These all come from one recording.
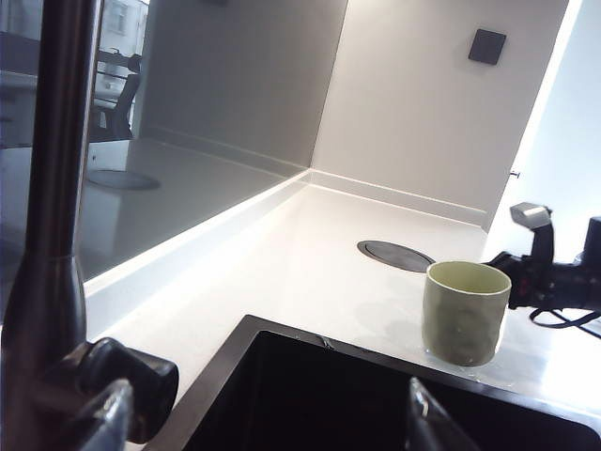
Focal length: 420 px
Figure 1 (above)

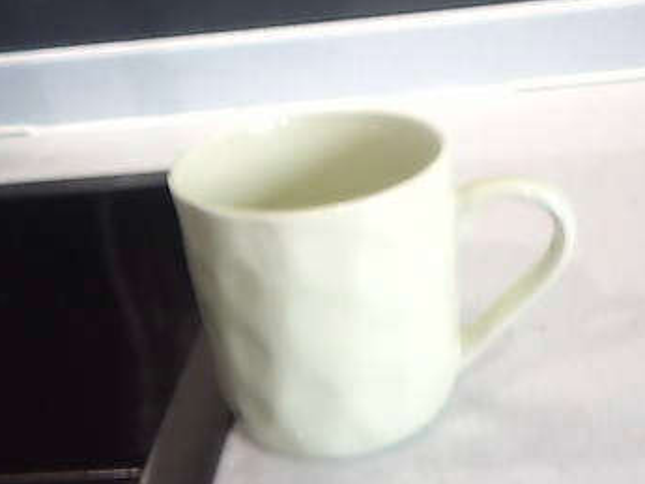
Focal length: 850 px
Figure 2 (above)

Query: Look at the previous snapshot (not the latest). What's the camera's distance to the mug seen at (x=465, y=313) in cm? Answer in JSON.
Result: {"value_cm": 45}
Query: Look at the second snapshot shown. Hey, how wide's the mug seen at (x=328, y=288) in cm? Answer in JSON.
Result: {"value_cm": 12}
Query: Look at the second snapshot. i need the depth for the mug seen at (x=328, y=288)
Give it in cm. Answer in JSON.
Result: {"value_cm": 24}
